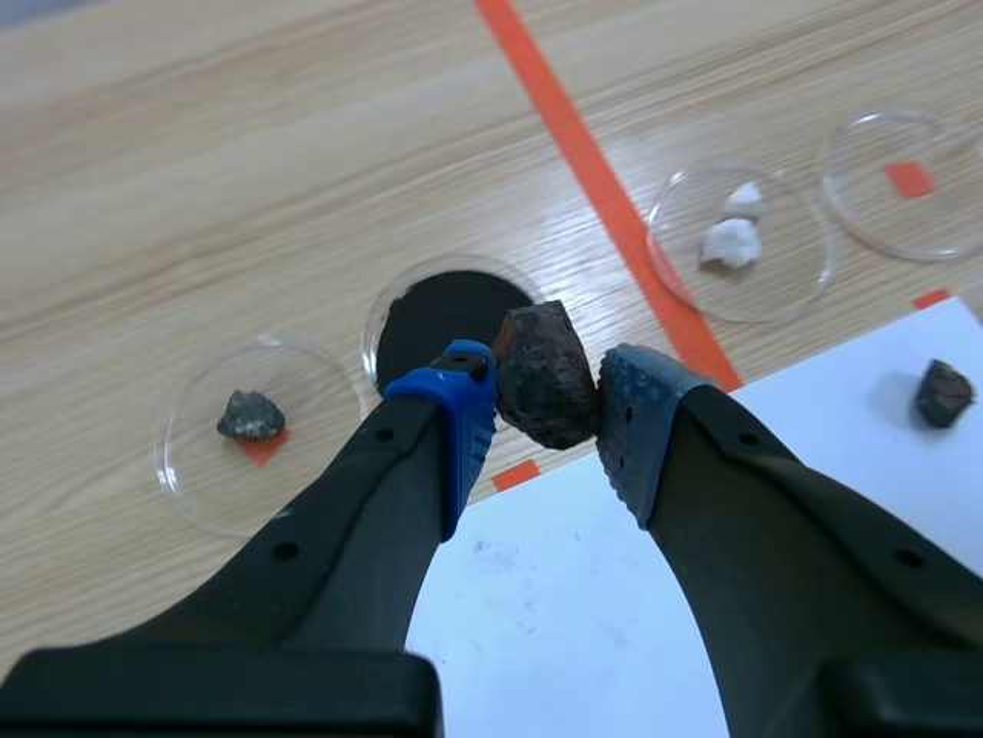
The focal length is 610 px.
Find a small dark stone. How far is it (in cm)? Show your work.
Pixel: (251, 418)
Opposite edges: (225, 414), (285, 419)
Apparent size = √((285 - 225)² + (419 - 414)²) = 60 px
Actual size ≈ 2.5 cm
Depth = focal length · actual size / apparent size = 610 · 2.5 / 60 = 25.4 cm
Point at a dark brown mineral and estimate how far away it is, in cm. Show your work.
Pixel: (943, 395)
Opposite edges: (931, 423), (956, 373)
Apparent size = √((956 - 931)² + (423 - 373)²) = 56 px
Actual size ≈ 2.4 cm
Depth = focal length · actual size / apparent size = 610 · 2.4 / 56 = 26.1 cm
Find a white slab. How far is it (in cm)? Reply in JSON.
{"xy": [555, 626], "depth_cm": 24.1}
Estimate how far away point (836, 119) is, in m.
0.329
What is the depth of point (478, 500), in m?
0.260
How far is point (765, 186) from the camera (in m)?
0.315
